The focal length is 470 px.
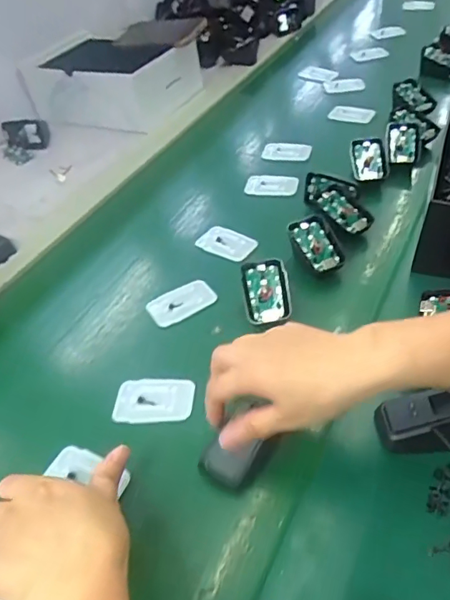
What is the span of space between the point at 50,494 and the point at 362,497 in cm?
21.3

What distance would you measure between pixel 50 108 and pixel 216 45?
34.3cm

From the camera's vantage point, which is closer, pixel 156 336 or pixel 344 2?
pixel 156 336

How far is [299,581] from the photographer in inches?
11.60

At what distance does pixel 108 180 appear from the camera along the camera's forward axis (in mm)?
714

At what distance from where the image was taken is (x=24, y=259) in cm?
59.9

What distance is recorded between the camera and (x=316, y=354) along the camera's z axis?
0.967 feet

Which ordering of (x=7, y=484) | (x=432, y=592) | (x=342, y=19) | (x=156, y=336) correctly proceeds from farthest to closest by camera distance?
(x=342, y=19)
(x=156, y=336)
(x=7, y=484)
(x=432, y=592)

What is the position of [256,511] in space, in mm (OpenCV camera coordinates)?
(23, 157, 336)

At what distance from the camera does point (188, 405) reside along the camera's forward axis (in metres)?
0.41

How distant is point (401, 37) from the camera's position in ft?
3.25

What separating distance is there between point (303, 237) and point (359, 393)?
261 millimetres

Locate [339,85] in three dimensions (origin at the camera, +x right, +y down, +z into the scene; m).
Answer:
(0.203, -0.373, 0.844)

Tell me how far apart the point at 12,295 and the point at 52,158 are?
31.7cm

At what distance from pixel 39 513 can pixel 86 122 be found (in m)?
0.70

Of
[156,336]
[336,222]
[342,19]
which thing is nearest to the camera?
[156,336]

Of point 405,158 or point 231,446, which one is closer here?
point 231,446

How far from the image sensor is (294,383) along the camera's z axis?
0.29m

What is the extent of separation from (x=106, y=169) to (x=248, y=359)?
1.679 feet

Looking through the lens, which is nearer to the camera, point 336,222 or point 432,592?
point 432,592

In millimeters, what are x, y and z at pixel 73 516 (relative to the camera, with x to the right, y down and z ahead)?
(-86, 123, 263)

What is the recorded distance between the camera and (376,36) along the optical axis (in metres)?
0.99

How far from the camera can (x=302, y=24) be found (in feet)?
3.63
